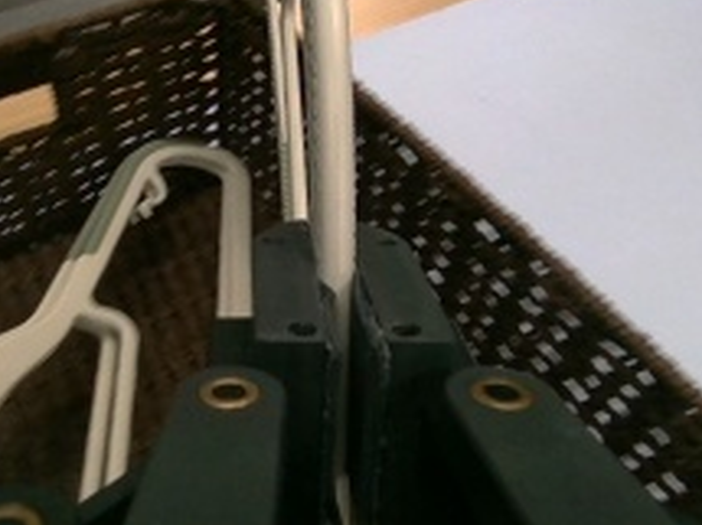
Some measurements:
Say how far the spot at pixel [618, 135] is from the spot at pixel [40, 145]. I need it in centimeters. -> Just about 35.5 centimeters.
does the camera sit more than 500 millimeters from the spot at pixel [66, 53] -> no
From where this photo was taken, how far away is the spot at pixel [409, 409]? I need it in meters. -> About 0.080 meters from the camera.
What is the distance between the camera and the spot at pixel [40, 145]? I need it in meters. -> The camera is 0.317 meters from the spot at pixel [40, 145].
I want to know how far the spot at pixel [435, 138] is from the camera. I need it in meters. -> It's about 0.452 meters away.
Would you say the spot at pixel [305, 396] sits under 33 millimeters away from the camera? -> no
